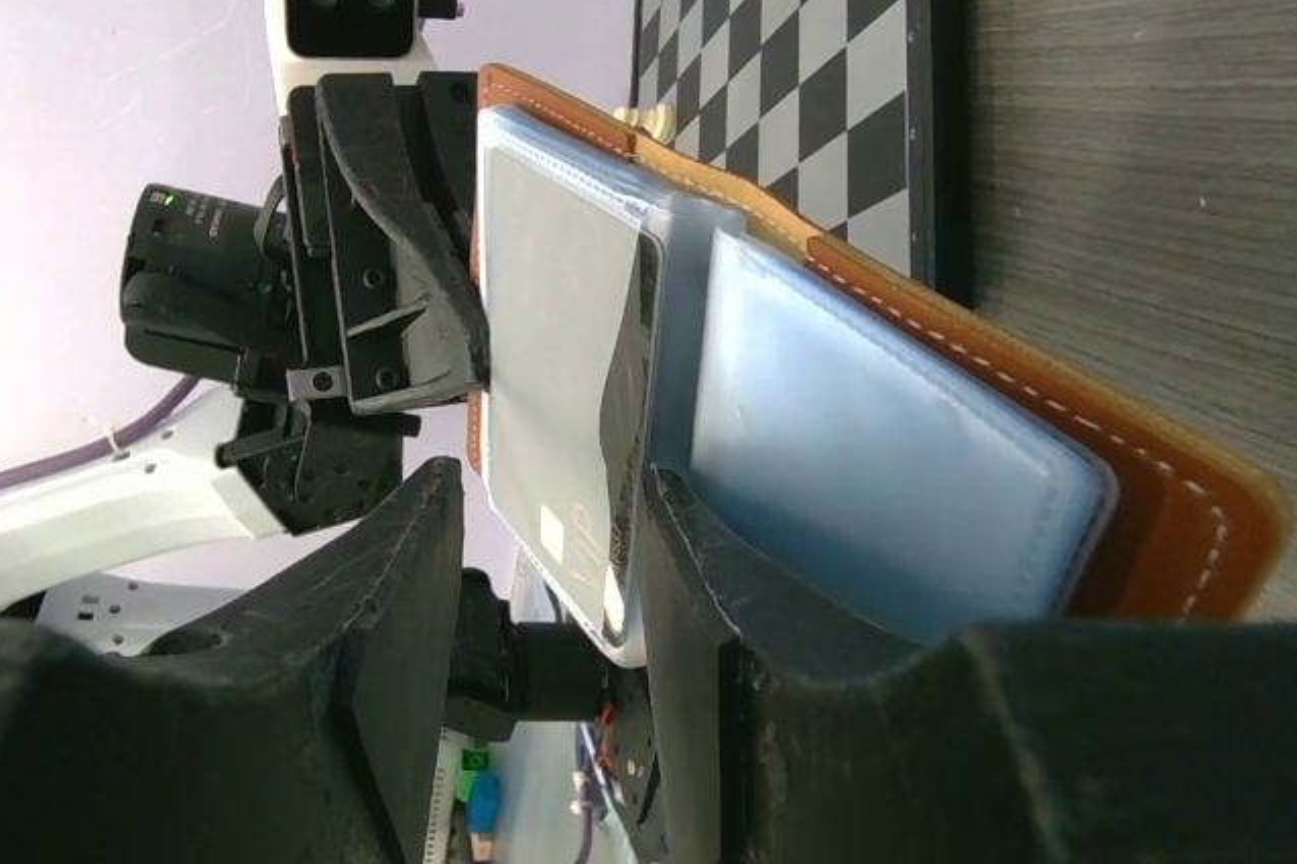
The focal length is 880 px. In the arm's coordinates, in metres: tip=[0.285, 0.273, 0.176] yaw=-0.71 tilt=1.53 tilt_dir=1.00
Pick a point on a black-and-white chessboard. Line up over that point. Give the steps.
Black-and-white chessboard: at (804, 9)
Going straight down, the gripper lands at: (1270, 566)
Error right in the image ≈ -0.067 m
Error up in the image ≈ 0.265 m
Image right, in the arm's axes = (cos(yaw), sin(yaw)) = (cos(-0.71), sin(-0.71)) = (0.758, -0.652)
Image up, in the arm's axes = (-sin(yaw), cos(yaw)) = (0.652, 0.758)
Move = error right · image right + error up · image up = -0.067 · (0.758, -0.652) + 0.265 · (0.652, 0.758) = (0.122, 0.245) m
Goal = tip + move = (0.285, 0.273) + (0.122, 0.245) = (0.407, 0.518) m
Length of the move = √(0.122² + 0.245²) = 0.274 m
Lined up to begin with (within 0.02 m)? 0.274 ≥ 0.02, so no
